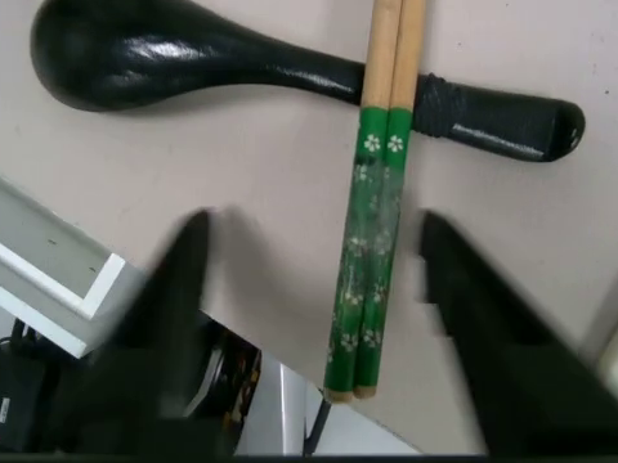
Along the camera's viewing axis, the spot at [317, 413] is seven hundred fifty-seven millimetres out.
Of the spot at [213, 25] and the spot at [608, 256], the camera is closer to the spot at [213, 25].
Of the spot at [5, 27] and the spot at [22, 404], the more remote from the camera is the spot at [22, 404].
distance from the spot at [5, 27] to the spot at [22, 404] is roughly seven hundred twenty-seven millimetres
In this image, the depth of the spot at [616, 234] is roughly one hundred thirty-six millimetres.
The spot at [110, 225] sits one hundred thirty-four millimetres from the camera.
